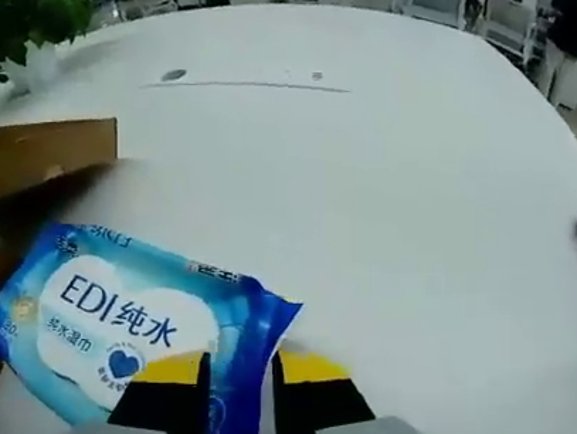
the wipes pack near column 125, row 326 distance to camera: 4.9 inches
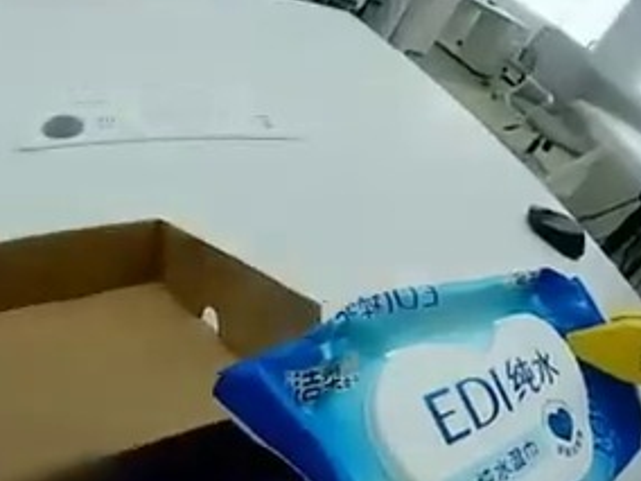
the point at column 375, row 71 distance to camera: 31.5 inches
